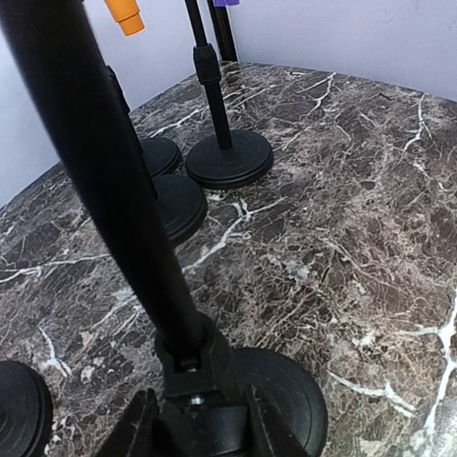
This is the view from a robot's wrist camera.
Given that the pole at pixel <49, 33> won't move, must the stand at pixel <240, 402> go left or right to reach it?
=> Left
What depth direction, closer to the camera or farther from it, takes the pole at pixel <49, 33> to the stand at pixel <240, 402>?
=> Farther
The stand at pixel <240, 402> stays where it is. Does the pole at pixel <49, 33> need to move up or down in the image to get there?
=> Down
